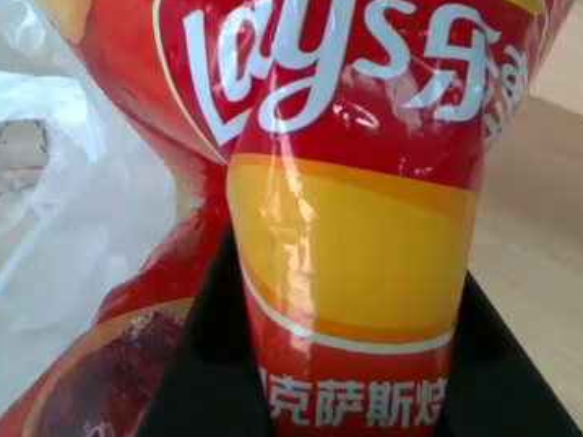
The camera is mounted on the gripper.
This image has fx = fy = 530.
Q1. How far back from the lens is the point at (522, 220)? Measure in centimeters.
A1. approximately 38.5 cm

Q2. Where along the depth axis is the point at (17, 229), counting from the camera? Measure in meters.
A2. approximately 0.342 m

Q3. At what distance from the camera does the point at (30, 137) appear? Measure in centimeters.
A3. approximately 37.7 cm

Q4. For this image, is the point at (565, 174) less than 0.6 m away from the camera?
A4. yes

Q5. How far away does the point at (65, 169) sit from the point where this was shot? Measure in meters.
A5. approximately 0.352 m

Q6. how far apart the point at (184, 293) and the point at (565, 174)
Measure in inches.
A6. approximately 15.1 in

